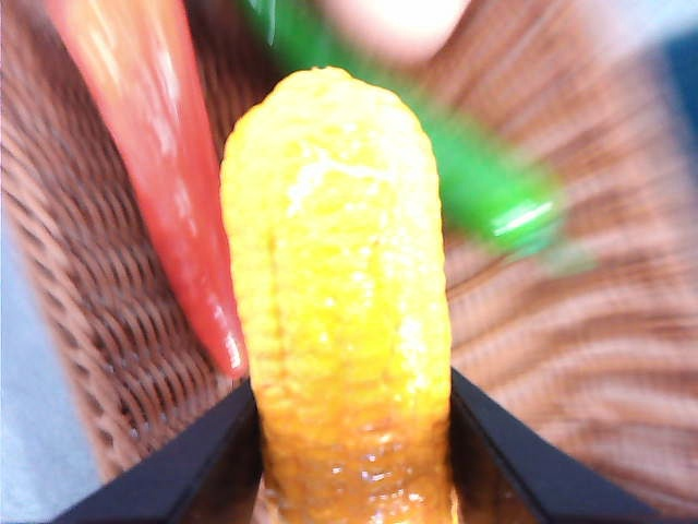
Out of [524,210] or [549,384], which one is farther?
[549,384]

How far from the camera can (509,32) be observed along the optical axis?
7.57 inches

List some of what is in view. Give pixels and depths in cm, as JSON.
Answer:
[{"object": "carrot", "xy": [164, 164], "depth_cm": 17.7}]

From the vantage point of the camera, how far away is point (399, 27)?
0.20 m

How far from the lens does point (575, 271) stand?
0.20 meters

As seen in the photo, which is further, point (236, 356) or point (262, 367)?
point (236, 356)

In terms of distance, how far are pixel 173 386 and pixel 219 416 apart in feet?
0.31

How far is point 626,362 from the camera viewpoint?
0.20 metres

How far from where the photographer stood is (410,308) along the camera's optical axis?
9.2 centimetres

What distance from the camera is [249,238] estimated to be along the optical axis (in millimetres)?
96

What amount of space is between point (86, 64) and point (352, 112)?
118mm

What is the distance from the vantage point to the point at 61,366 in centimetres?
16.0

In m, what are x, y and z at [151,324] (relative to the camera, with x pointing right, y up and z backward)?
(-0.075, -0.023, -0.182)

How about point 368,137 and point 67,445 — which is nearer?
point 368,137

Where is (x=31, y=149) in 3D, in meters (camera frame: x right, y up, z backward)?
(-0.107, 0.037, -0.164)

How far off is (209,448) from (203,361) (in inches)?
4.67

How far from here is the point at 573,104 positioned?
18.2 centimetres
